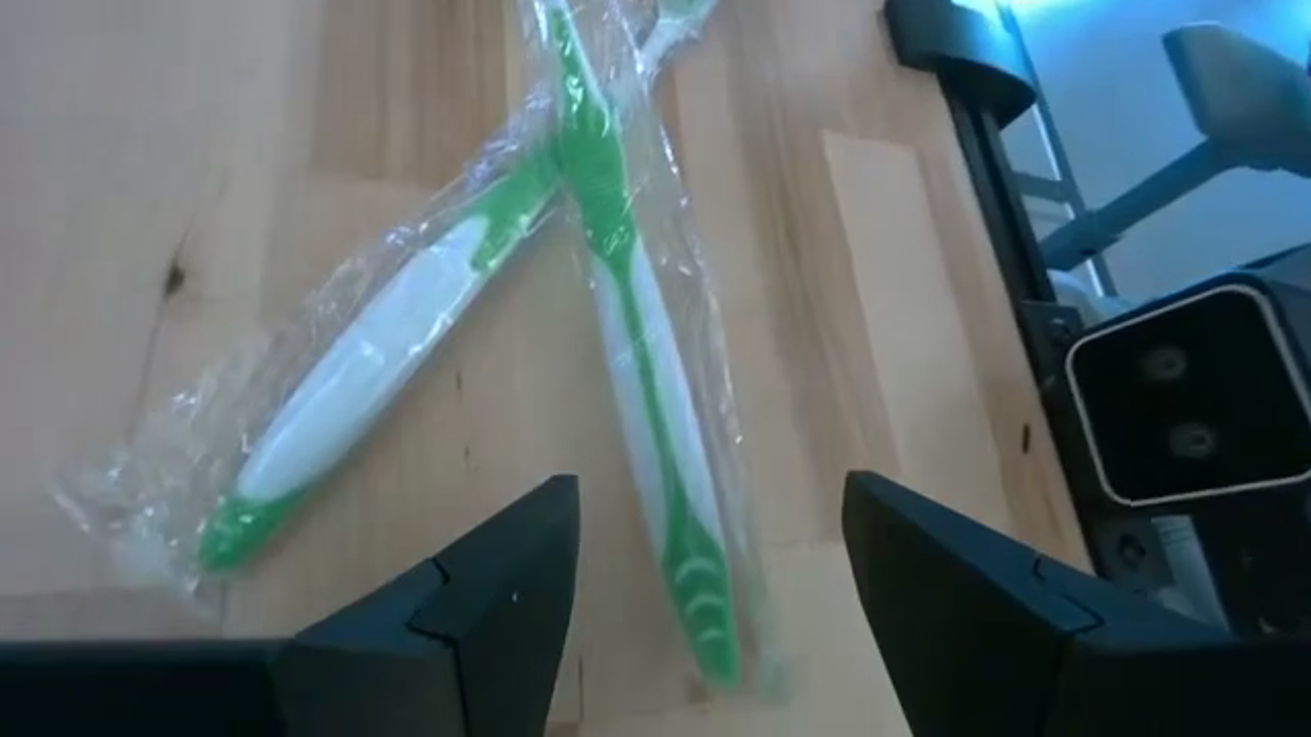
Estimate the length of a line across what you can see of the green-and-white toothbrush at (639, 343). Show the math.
Real size ≈ 1.3 cm
Edge pixels: (608, 351), (673, 335)
Apparent size = √((673 − 608)² + (351 − 335)²) = 67 px
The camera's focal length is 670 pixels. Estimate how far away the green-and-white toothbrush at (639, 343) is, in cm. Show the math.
Distance = focal length × real size ÷ apparent size = 670 × 1.3 ÷ 67 = 13.0 cm
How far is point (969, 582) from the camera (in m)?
0.07
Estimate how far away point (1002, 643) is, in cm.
6.6
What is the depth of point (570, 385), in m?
0.13
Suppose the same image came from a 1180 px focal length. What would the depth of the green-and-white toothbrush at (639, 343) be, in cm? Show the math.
Distance = focal length × real size ÷ apparent size = 1180 × 1.3 ÷ 67 = 22.9 cm
